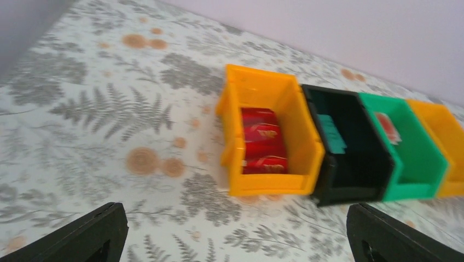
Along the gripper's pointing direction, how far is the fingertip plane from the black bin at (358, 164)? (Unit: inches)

10.3 inches.

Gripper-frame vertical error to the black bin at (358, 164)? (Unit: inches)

5.7 inches down.

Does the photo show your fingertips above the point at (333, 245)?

Yes.

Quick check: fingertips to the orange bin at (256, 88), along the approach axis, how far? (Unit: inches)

11.9 inches.

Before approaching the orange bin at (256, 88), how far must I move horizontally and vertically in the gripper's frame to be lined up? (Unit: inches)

1.3 inches to the right, 1.1 inches down.

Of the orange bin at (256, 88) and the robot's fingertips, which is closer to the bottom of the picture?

The robot's fingertips.

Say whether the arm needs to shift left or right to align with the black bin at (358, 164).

Right.

